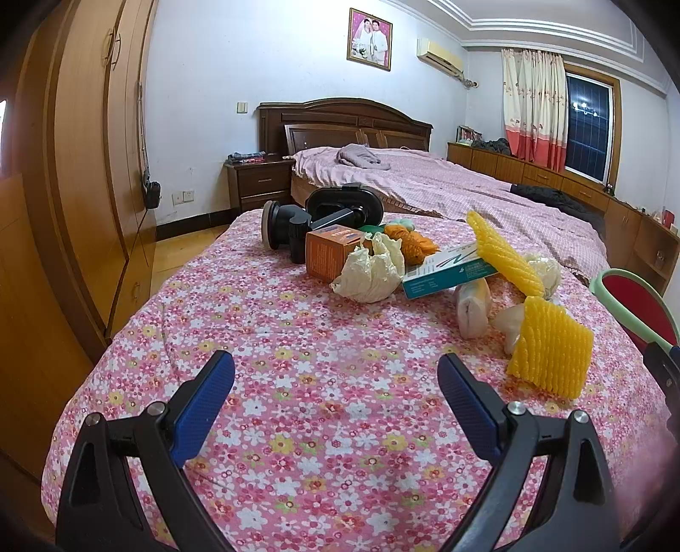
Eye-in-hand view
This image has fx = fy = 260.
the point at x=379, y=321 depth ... 212 mm
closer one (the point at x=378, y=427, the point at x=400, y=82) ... The point at x=378, y=427
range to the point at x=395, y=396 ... 147 mm
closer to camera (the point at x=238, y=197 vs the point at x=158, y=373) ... The point at x=158, y=373
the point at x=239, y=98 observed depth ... 1560 mm
